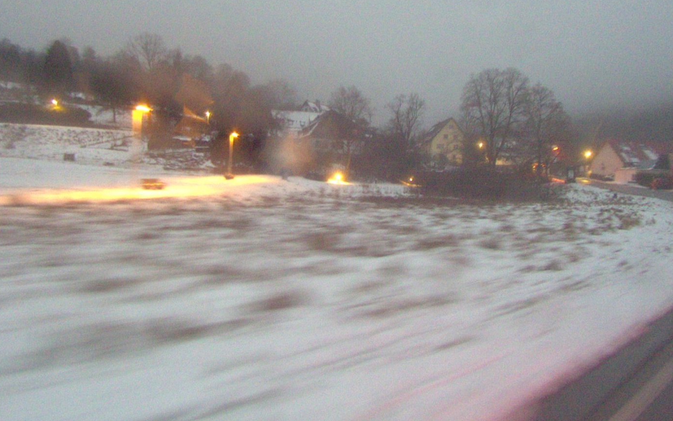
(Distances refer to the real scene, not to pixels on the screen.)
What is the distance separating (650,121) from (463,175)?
5526cm

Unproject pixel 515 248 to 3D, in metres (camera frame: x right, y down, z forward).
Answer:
(3.90, 0.79, 10.89)

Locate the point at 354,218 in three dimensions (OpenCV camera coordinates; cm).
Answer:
(60, 26, 1674)

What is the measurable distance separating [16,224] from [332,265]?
27.5ft

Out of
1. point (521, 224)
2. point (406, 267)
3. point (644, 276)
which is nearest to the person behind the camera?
point (406, 267)

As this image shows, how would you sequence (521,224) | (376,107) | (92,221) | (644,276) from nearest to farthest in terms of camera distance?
(644,276), (92,221), (521,224), (376,107)

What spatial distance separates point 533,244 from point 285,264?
21.4 ft

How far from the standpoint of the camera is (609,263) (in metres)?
10.5

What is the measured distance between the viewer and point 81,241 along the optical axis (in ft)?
30.4

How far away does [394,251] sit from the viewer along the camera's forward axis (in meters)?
9.26

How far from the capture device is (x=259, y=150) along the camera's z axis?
223 feet

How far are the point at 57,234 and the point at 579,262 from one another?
10.8 metres

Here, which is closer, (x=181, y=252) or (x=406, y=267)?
(x=406, y=267)

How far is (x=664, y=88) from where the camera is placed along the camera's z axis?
31.3 feet

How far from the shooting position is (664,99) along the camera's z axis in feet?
31.4

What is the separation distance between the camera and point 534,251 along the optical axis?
10.9m

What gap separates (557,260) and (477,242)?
1870 mm

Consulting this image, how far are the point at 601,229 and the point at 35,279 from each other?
50.6 ft

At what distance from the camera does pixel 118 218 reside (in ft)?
46.3

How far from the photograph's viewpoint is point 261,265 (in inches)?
291

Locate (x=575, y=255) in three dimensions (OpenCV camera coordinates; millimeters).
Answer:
(4974, 891, 10436)

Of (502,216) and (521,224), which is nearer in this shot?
(521,224)

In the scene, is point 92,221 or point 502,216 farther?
point 502,216
